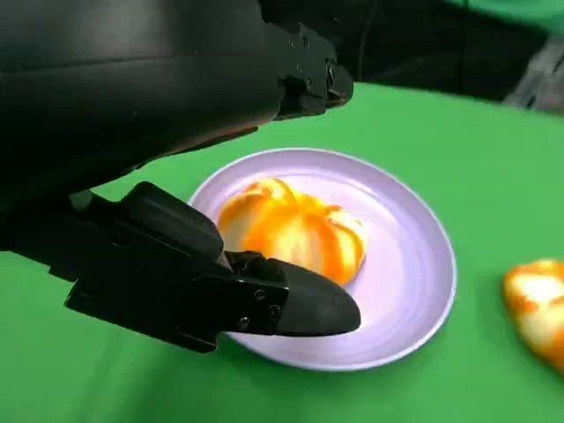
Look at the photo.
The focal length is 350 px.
Estimate the camera's range to the surface at [234, 141]. (Unit: centimeters) Just the number.
36.1
camera to the surface at [47, 397] distance pls
(Unit: centimeters) Just the number.
18.5
Is the distance from the camera to the surface at [409, 287] smaller than the distance from the camera to the surface at [242, 377]? Return a boolean.
false
Distance from camera to the surface at [395, 252]: does it exceed 10 cm? Return a boolean.
true
Estimate the distance that separates the surface at [234, 141] and the surface at [395, 252]. (Unit: centimeters) Just the number.
19.4
At what distance from the camera does the surface at [367, 92] appear in centimeters? Just the number.
48.6
What's the as-the-crow-flies distance from the surface at [47, 397] to the surface at [367, 92] in centimeters? Just the number.
47.1
